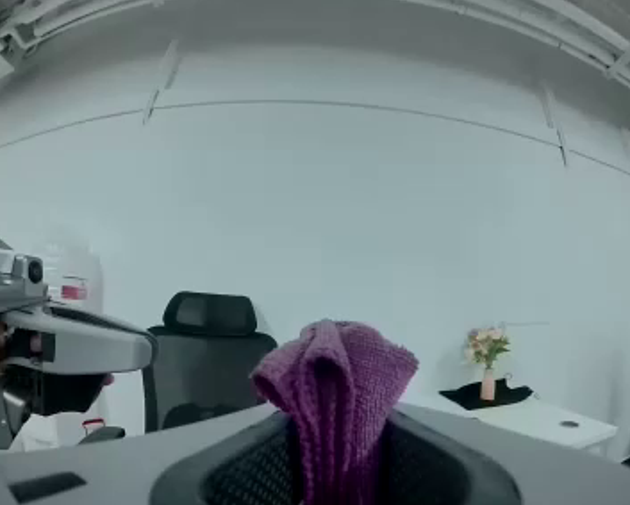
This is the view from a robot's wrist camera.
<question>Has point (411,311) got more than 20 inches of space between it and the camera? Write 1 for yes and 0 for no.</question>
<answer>1</answer>
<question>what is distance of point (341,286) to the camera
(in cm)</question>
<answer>Point (341,286) appears at a camera distance of 113.4 centimetres.</answer>
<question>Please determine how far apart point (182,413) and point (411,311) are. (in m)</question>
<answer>A string stretched from point (182,413) to point (411,311) would measure 0.987 metres.</answer>
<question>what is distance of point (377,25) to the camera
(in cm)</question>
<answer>The estimated depth of point (377,25) from the camera is 149.9 centimetres.</answer>
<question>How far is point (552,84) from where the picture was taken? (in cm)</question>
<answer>The estimated depth of point (552,84) from the camera is 139.1 centimetres.</answer>
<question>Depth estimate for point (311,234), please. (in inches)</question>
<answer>The depth of point (311,234) is 46.7 inches.</answer>
